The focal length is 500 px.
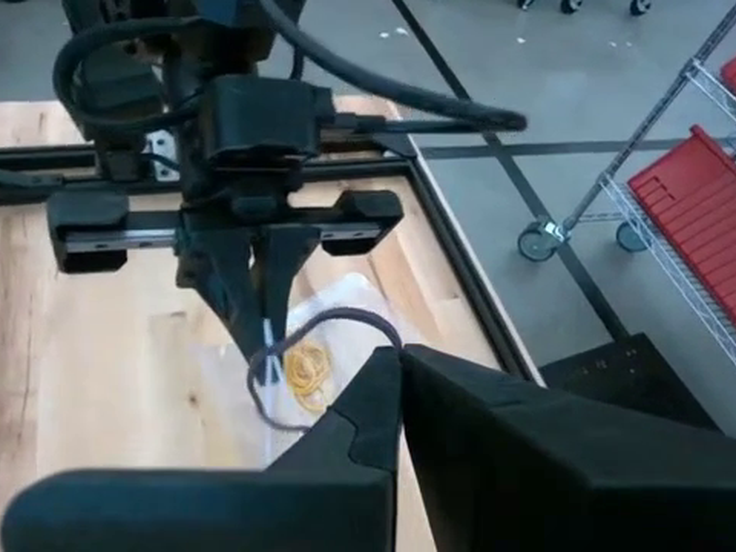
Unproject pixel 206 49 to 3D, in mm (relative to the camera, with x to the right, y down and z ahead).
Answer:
(-82, -114, 248)

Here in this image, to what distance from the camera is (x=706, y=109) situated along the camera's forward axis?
254.2 centimetres

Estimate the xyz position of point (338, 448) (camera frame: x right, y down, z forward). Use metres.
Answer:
(-0.004, 0.022, 0.063)

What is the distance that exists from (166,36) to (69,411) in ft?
1.074

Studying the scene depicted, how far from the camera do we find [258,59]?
257 mm

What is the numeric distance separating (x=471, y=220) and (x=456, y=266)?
1.175 meters

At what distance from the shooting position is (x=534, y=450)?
0.181 feet

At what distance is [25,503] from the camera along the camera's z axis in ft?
0.115

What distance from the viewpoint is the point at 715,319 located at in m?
1.164

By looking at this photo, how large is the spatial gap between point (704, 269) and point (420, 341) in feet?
3.262

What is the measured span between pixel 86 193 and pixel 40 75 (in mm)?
1930

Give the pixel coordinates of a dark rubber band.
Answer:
[313,322]

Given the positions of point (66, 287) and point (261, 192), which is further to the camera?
point (66, 287)

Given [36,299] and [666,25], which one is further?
[666,25]

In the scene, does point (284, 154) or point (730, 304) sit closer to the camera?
point (284, 154)

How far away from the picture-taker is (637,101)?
8.423ft

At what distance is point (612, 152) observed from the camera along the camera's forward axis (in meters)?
2.226

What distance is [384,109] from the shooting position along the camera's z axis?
77.5 cm
